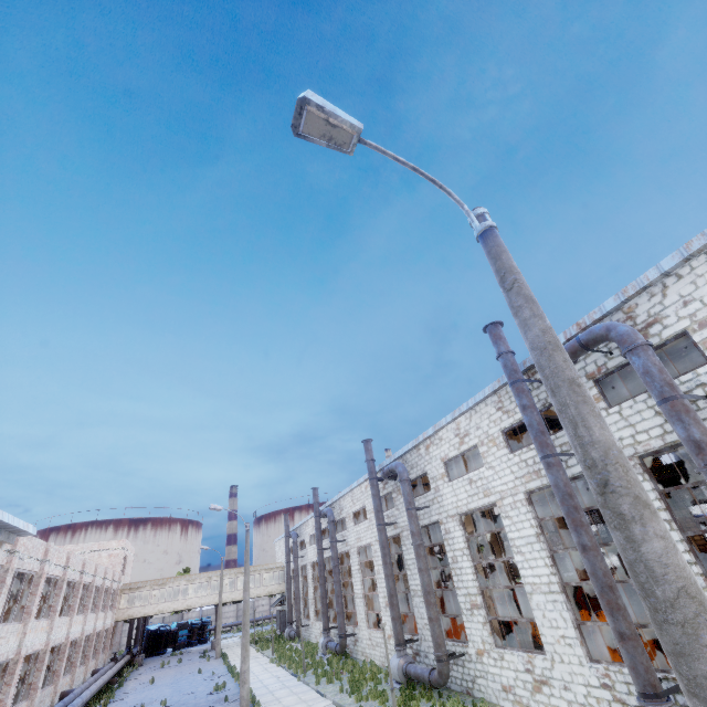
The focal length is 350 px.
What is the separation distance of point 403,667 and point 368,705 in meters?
2.66

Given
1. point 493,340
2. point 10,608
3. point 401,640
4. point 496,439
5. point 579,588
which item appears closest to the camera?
point 493,340

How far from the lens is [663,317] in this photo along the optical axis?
32.8ft

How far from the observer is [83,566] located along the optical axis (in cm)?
2614

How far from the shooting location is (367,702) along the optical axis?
1677cm

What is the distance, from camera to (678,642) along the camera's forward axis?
230 cm

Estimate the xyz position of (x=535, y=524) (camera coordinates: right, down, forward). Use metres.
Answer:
(6.81, 6.40, 13.25)

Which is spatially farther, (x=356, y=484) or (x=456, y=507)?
(x=356, y=484)

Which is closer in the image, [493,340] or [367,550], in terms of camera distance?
[493,340]

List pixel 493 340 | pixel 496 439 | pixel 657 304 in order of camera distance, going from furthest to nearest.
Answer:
pixel 496 439, pixel 493 340, pixel 657 304

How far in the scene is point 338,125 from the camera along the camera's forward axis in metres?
4.44

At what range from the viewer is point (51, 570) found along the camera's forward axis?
20.5m

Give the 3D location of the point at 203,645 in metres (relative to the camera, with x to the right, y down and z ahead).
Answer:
(-20.01, 39.06, 47.25)

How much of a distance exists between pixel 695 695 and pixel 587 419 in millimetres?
1784

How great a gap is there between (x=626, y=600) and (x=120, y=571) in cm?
4855

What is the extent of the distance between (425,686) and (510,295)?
2117 cm

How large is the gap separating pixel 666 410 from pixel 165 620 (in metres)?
76.0

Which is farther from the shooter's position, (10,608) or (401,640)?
(10,608)

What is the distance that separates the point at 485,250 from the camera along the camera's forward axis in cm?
438

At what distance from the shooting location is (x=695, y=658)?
7.32 ft

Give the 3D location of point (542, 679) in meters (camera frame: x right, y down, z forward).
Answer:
(6.67, 11.49, 12.45)

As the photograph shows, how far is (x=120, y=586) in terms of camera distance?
1636 inches

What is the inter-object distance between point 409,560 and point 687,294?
1861 cm
